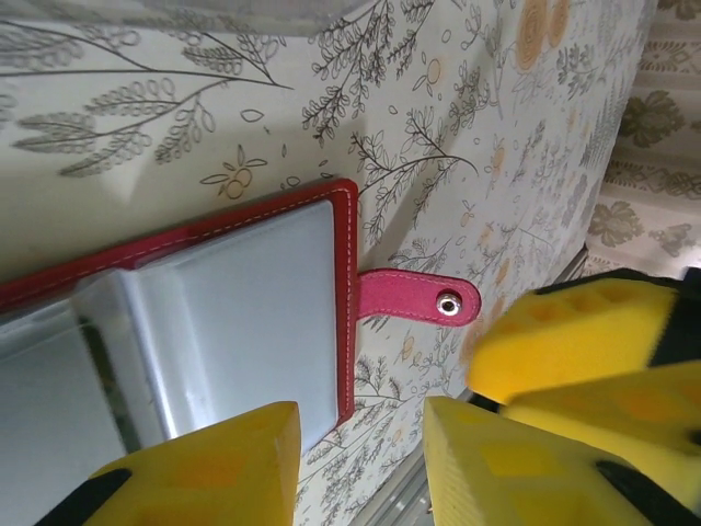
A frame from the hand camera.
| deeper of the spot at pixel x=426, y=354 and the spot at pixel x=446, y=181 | the spot at pixel x=426, y=354 |
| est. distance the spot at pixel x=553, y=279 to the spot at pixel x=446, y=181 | 35.0cm |
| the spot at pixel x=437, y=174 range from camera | 19.1cm |
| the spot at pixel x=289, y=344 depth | 13.3cm |
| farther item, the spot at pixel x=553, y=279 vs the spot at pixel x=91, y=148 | the spot at pixel x=553, y=279 |
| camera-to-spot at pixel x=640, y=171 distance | 55.3cm |
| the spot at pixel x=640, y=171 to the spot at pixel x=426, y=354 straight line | 48.0cm |
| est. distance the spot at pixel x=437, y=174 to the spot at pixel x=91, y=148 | 14.2cm |
